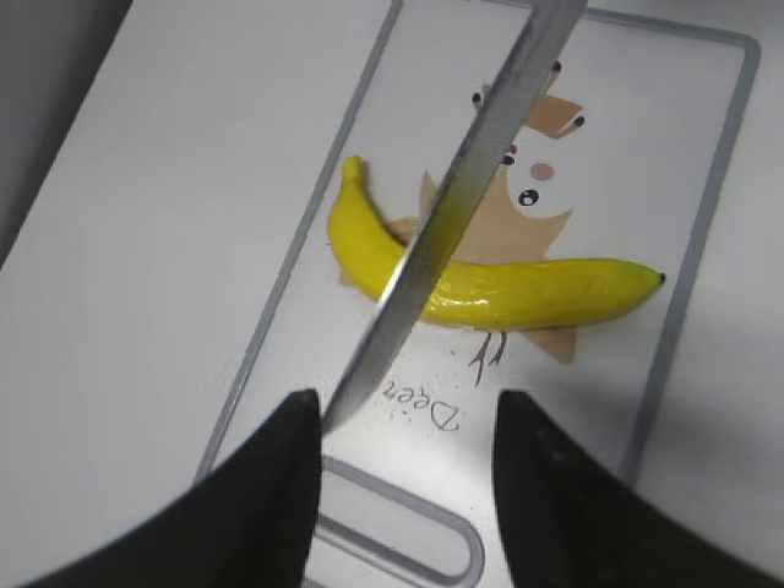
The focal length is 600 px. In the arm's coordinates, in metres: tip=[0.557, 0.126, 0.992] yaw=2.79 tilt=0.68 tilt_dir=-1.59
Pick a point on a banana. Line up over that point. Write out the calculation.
Banana: pixel (561, 293)
Spot straight below the gripper: (499, 447)
Offset right in the picture ≈ 0.035 m
Offset up in the picture ≈ 0.073 m
Picture right, in the arm's axes = (cos(yaw), sin(yaw)) = (cos(2.79), sin(2.79)) = (-0.939, 0.344)
Picture up, in the arm's axes = (-sin(yaw), cos(yaw)) = (-0.344, -0.939)
Move = offset right × picture right + offset up × picture up = 0.035 × (-0.939, 0.344) + 0.073 × (-0.344, -0.939) = (-0.058, -0.057) m
Target = tip + move = (0.557, 0.126) + (-0.058, -0.057) = (0.499, 0.069) m
Length of the move = √((-0.058)² + (-0.057)²) = 0.081 m
Already lined up (within 0.02 m)? 0.081 ≥ 0.02, so no
